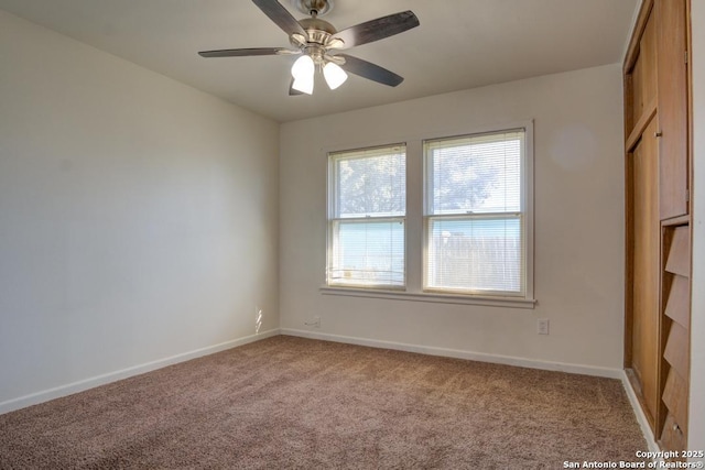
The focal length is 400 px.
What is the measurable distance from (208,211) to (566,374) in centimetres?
340

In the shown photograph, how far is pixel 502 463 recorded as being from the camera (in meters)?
1.91

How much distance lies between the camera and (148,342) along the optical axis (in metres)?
3.31

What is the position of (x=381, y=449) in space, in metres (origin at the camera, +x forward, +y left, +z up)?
(2.04, -0.15, -1.09)

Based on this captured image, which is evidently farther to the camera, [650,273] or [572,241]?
[572,241]

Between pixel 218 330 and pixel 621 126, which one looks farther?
pixel 218 330

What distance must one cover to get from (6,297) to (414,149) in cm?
332

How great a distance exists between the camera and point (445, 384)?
2.99 meters

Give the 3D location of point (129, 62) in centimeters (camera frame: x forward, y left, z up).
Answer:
(315, 174, 135)

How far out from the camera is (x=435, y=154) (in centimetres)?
387

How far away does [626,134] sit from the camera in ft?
9.82

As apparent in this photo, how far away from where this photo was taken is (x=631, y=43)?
2631 mm

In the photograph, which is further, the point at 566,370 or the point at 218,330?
the point at 218,330

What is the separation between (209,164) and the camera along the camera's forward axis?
3.87 m

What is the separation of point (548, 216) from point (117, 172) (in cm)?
344

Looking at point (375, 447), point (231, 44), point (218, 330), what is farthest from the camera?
point (218, 330)

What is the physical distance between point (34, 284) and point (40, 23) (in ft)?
5.54

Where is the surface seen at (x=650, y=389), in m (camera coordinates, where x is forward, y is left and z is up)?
(2.19, -1.62, -0.84)

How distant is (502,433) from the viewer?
7.28ft

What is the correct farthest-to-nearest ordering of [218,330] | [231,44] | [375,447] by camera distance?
[218,330]
[231,44]
[375,447]

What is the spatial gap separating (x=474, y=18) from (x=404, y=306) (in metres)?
2.52

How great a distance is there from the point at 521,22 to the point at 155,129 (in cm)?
288

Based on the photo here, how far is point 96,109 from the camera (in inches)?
117
